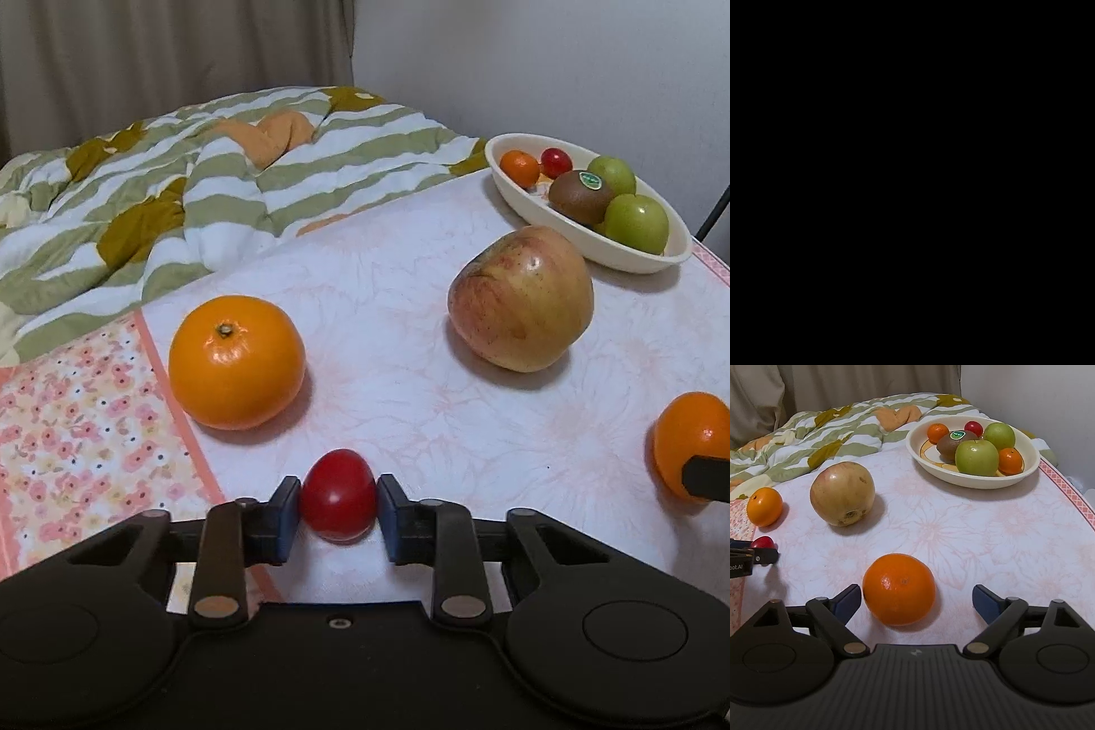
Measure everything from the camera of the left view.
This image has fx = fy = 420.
How wide does the hand have to open to take the orange at (236,363)? I need it in centimeters. Answer in a sentence.

That'd be about 6 cm.

how far between the small red tomato at (339,495) and the worktop at (397,394)
I need it in centimeters. Answer in a sentence.

The distance is about 7 cm.

How far from the orange at (236,363) is the large apple at (521,298)? I need it in centimeters. Tell me briefly.

Looks like 12 cm.

